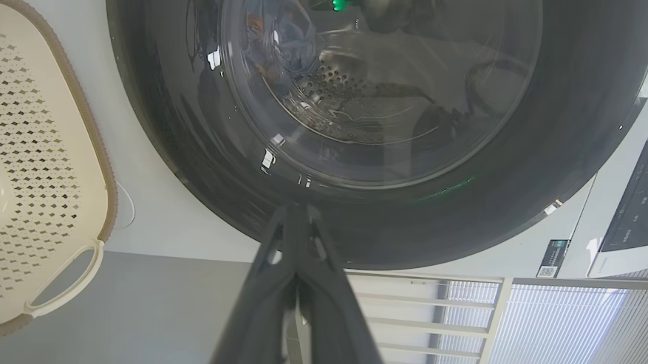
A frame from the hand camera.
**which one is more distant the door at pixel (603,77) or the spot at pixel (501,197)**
spot at pixel (501,197)

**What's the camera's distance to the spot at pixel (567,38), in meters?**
0.28

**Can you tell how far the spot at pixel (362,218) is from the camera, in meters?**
0.39

